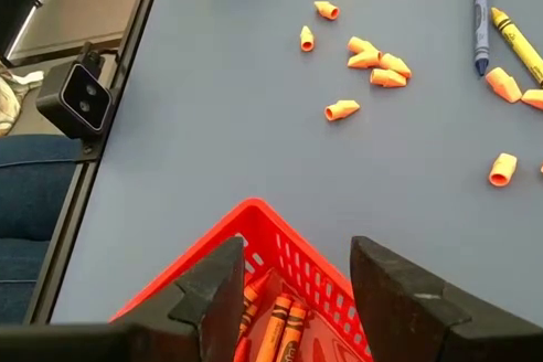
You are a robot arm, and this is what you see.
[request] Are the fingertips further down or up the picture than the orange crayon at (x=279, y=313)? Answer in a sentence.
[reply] In the picture, the fingertips appear further up.
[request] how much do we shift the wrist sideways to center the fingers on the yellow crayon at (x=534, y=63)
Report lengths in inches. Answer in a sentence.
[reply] Centering the tool tip on the yellow crayon at (x=534, y=63) calls for a sideways translation of 6.6 in right.
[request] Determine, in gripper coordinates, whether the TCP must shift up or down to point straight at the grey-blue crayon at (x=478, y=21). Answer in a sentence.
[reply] In the gripper's own frame, the vertical direction toward the grey-blue crayon at (x=478, y=21) is up.
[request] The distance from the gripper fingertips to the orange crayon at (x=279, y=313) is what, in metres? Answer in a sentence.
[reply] Right now, the orange crayon at (x=279, y=313) is 0.095 m from the gripper tips.
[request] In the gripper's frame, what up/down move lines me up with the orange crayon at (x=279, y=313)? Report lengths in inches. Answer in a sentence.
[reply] In the gripper's own frame, the vertical correction needed to align with the orange crayon at (x=279, y=313) is 2.8 in down.
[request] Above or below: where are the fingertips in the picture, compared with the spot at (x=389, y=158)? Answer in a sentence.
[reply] The fingertips appear below the spot at (x=389, y=158) in the picture.
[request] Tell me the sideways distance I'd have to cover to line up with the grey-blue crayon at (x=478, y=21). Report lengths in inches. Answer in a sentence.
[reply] The horizontal offset in the image from the tool tip to the grey-blue crayon at (x=478, y=21) is 5.9 in right.
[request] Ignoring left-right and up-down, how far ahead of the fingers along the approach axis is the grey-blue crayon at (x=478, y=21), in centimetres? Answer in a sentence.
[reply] Moving straight along its axis, the tool tip reaches the level of the grey-blue crayon at (x=478, y=21) after 20.2 cm.
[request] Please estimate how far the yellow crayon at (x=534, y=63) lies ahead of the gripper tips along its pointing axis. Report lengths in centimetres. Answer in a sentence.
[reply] Measured along the approach axis, the fingertips are short of the yellow crayon at (x=534, y=63) by 15.6 cm.
